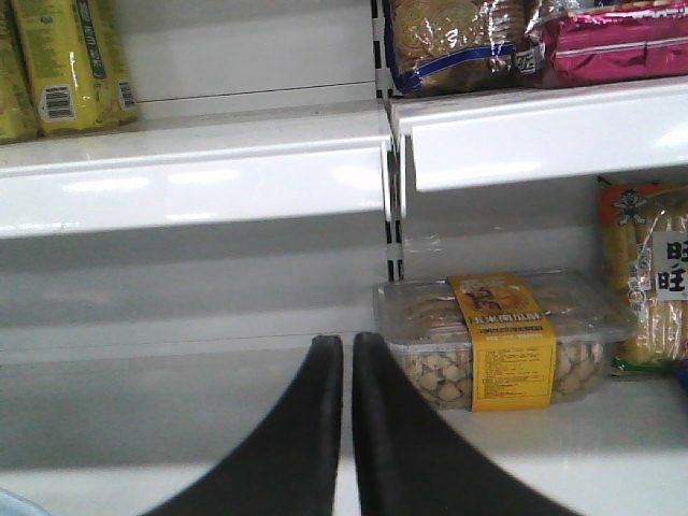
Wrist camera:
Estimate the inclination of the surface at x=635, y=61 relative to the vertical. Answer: Approx. 6°.
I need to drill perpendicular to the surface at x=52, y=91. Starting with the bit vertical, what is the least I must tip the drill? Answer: Approx. 85°.
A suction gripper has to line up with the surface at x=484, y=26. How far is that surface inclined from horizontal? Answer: Approx. 75°.
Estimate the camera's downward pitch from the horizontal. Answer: Approx. 21°.
